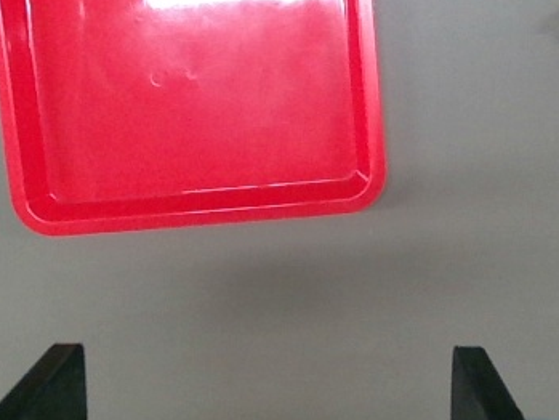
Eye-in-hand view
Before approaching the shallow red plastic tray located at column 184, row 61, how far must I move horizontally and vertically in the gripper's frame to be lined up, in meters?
Move 0.10 m to the left and 0.08 m up.
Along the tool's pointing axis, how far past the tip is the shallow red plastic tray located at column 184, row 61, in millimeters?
Close to 404 mm.
